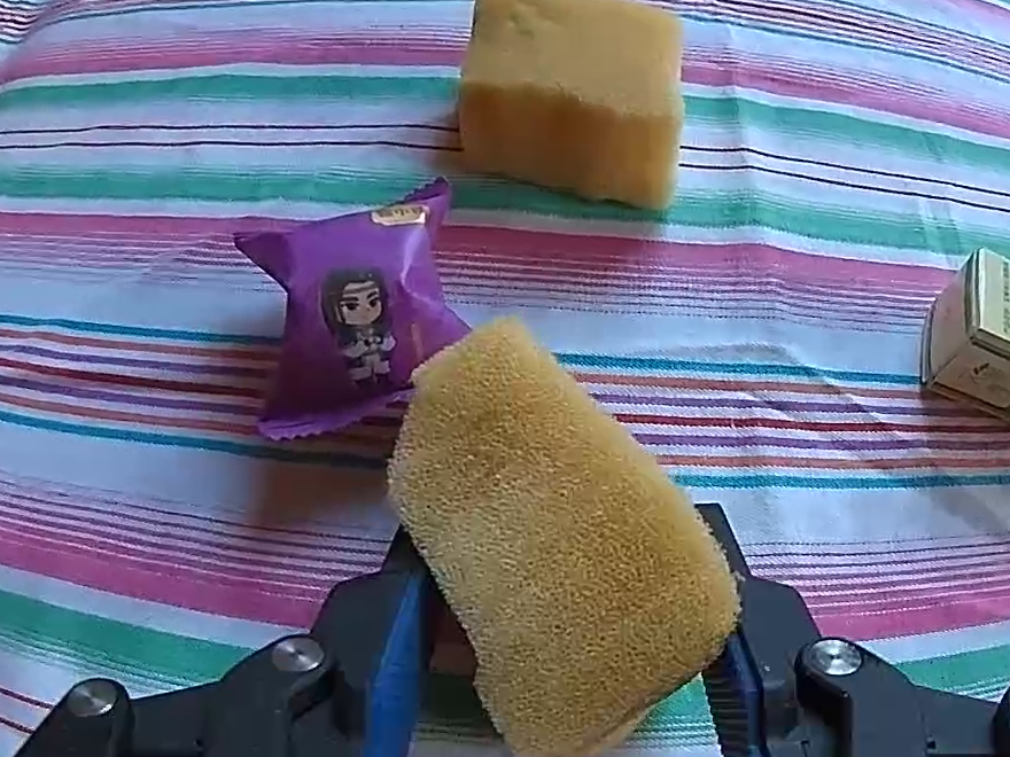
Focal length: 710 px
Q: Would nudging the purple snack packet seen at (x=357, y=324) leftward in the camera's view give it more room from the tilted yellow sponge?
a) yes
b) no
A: a) yes
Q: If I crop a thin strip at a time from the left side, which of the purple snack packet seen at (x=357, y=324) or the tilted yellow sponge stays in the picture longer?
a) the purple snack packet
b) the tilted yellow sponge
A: b) the tilted yellow sponge
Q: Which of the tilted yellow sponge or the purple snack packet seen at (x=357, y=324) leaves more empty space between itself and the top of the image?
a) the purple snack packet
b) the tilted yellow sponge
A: b) the tilted yellow sponge
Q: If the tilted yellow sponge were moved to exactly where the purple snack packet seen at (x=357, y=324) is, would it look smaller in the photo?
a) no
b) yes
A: b) yes
